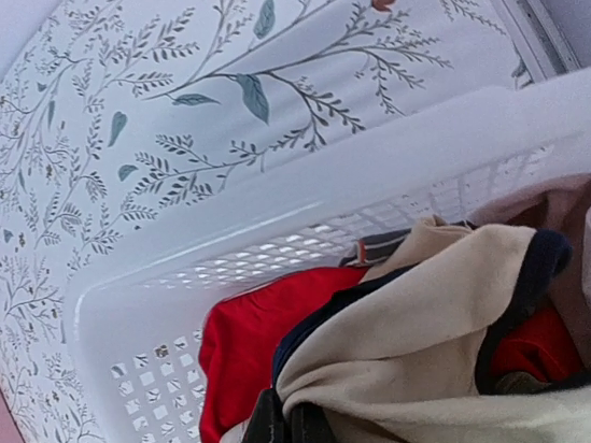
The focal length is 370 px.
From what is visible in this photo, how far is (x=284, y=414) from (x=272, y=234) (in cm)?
5.6

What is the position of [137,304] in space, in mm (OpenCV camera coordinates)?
(-78, 41, 166)

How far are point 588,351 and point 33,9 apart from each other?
1.777ft

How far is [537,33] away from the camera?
153 millimetres

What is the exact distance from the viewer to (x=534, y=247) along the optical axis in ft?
0.330

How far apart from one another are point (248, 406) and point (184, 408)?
0.037m

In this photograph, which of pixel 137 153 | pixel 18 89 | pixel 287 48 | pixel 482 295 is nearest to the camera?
pixel 482 295

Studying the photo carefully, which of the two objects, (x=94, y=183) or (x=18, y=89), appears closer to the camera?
(x=94, y=183)

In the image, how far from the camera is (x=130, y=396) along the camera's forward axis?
0.161 meters

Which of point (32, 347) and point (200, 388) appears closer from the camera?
point (200, 388)

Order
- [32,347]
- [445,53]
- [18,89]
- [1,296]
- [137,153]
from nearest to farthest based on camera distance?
[445,53]
[137,153]
[18,89]
[32,347]
[1,296]

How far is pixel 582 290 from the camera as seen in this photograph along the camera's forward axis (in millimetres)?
113

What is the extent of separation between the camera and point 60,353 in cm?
33.5

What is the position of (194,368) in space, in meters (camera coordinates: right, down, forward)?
(-0.058, 0.085, 0.195)

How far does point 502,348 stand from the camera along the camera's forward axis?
127mm

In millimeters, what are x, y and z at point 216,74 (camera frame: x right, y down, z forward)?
(-52, -98, 229)

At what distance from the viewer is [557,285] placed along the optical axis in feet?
0.398

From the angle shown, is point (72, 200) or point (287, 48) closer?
point (287, 48)

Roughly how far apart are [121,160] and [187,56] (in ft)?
0.325

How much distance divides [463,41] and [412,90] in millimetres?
42

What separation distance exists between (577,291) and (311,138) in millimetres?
159

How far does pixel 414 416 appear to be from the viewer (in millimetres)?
78

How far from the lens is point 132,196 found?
266mm
